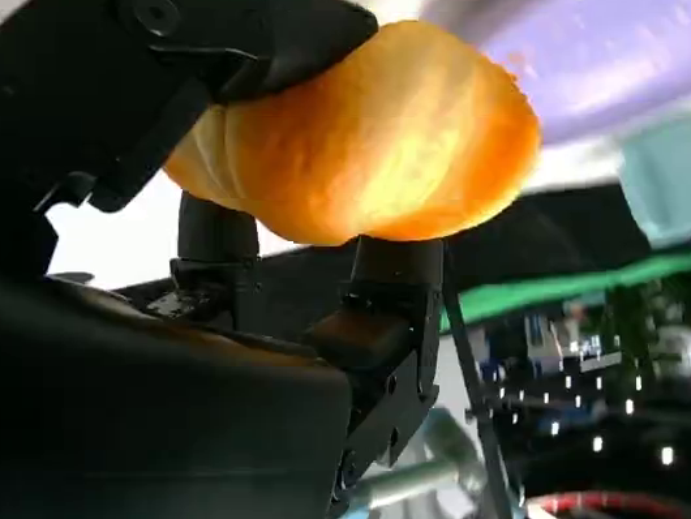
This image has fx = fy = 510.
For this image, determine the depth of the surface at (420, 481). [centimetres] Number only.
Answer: 120.2
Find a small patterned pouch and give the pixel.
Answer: small patterned pouch not found
